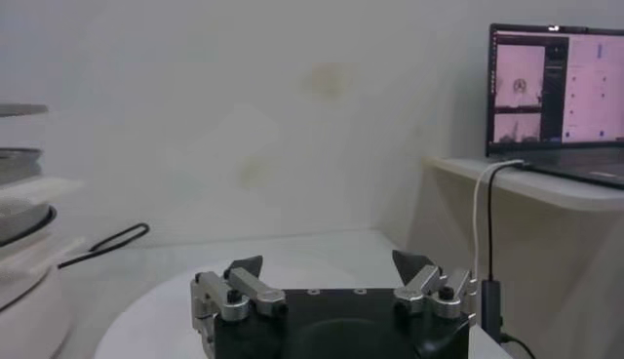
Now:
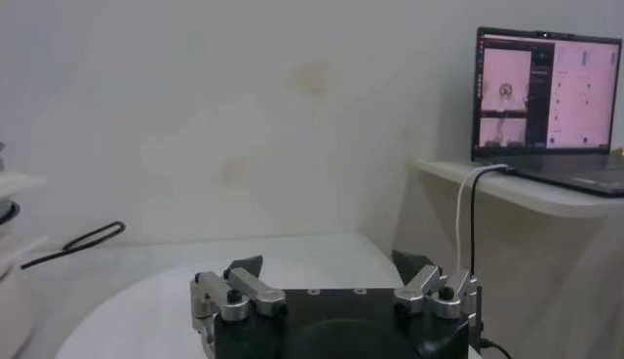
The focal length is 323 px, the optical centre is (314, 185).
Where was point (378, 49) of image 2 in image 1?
[390, 49]
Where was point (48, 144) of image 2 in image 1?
[75, 151]
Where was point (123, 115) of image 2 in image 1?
[145, 121]
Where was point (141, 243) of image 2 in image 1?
[164, 244]
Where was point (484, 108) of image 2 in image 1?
[497, 105]
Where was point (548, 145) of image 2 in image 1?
[563, 140]
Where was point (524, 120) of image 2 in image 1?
[538, 115]
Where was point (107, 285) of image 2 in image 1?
[135, 285]
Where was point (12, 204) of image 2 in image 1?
[49, 208]
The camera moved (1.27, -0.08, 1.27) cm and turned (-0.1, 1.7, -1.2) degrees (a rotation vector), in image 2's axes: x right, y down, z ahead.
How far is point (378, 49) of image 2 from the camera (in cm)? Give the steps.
In image 1: (390, 49)
Lens distortion: small
Corrected for the turn = (390, 49) rotated by (0.1, -1.7, 1.2) degrees = (383, 51)
Disparity in x = 383 − 378 = 5 px, too small to triangulate
Depth by eye ≈ 66.4 cm
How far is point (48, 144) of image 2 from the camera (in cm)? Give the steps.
In image 1: (75, 151)
Lens distortion: small
Corrected for the turn = (75, 151) rotated by (0.1, -1.7, 1.2) degrees = (61, 144)
Disparity in x = 61 − 48 = 13 px
Pixels from centre = 61 − 314 = -253 px
Depth = (focal length × move right − pixels from centre × move ahead) ÷ disparity = (323 × 1.27 − (-253) × 1.27) ÷ 13 = (410.21 − (-321.31)) ÷ 13 = 731.52 ÷ 13 = 56.3 cm
